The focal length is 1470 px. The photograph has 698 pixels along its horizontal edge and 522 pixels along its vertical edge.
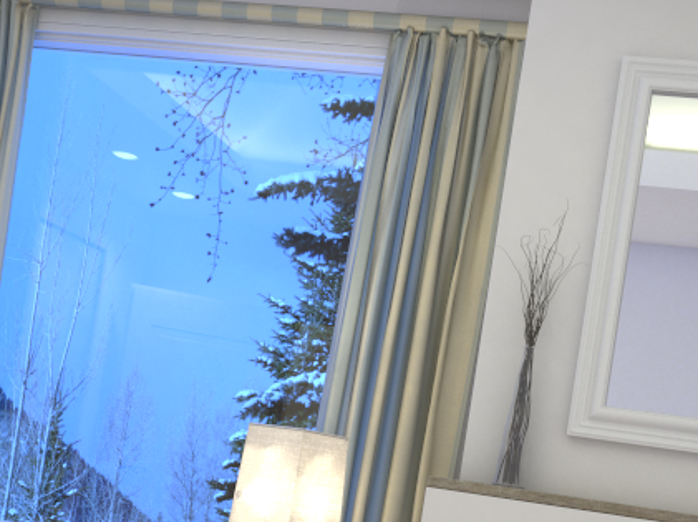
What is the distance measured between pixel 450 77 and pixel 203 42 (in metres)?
0.76

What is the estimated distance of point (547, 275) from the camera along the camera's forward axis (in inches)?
144

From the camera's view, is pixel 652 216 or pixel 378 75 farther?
pixel 378 75

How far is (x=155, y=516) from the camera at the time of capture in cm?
426

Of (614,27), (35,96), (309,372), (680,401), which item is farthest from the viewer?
(35,96)

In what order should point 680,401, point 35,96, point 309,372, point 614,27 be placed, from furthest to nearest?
1. point 35,96
2. point 309,372
3. point 614,27
4. point 680,401

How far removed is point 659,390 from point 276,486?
0.98 metres

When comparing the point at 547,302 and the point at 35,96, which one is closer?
the point at 547,302

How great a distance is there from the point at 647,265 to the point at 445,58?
36.4 inches

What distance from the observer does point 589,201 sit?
367 centimetres

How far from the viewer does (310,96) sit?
14.4 ft

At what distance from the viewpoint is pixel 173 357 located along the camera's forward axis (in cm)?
434

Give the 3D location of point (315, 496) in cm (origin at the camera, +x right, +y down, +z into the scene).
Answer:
(-8, 60, 369)

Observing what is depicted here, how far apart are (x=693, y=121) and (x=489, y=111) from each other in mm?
647

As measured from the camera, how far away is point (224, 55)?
14.5ft

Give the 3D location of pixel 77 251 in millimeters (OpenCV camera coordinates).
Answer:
(-821, -27, 4476)

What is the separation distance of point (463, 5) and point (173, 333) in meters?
1.25

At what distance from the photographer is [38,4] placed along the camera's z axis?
14.7 ft

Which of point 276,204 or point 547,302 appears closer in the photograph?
point 547,302

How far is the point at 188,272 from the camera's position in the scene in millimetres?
4380

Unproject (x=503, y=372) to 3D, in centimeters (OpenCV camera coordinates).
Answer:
(38, 28, 364)

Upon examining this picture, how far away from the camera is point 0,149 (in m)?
4.46

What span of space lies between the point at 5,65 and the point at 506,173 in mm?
1647
